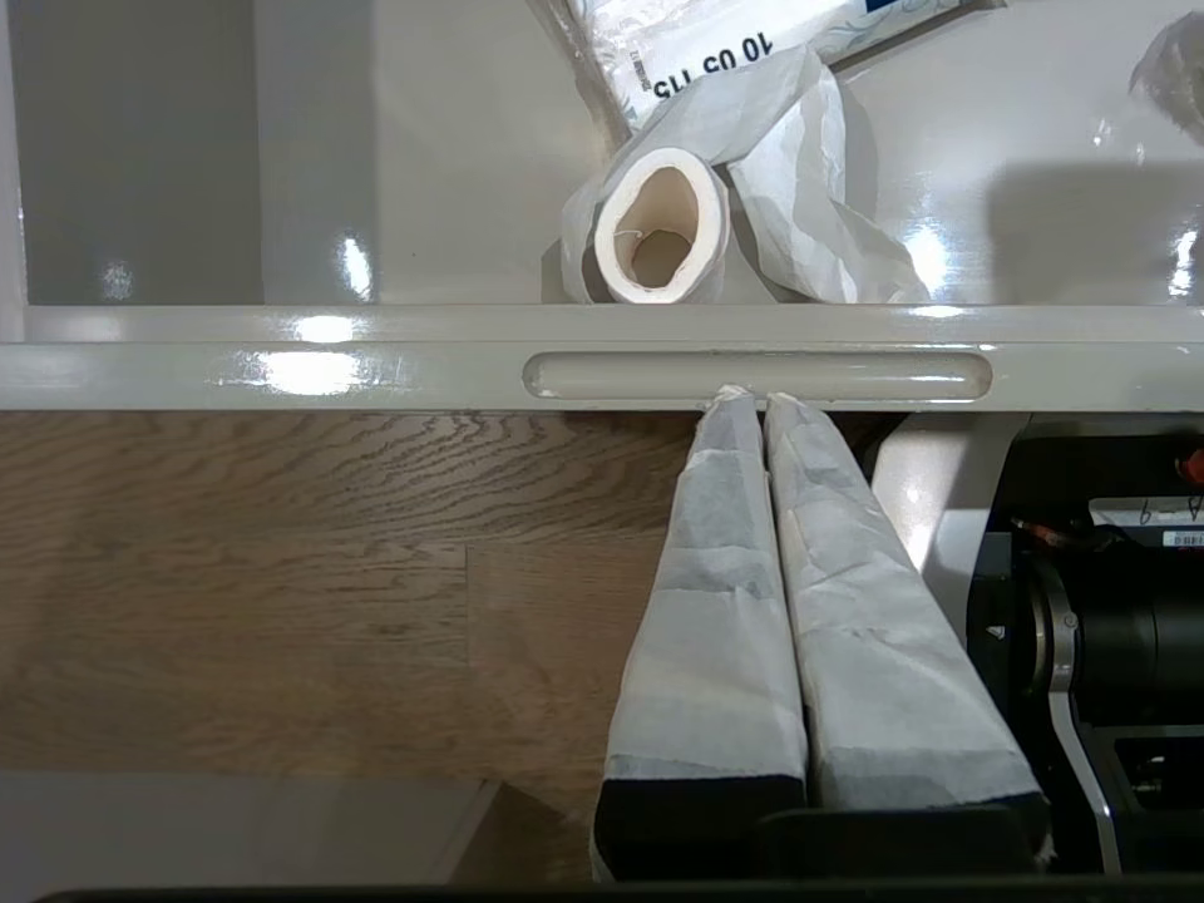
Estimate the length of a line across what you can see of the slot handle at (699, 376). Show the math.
Physical size ≈ 12.7 cm
Edges: (523, 376), (992, 376)
Apparent size = 992 - 523 = 469 px
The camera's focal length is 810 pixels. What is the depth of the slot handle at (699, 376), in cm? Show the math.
Depth = focal length × physical size / apparent size = 810 × 12.7 / 469 = 21.9 cm
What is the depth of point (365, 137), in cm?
41.8
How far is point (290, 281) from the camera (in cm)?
42.5
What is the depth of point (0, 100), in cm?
28.4
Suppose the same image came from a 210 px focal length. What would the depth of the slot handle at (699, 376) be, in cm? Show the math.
Depth = focal length × physical size / apparent size = 210 × 12.7 / 469 = 5.7 cm
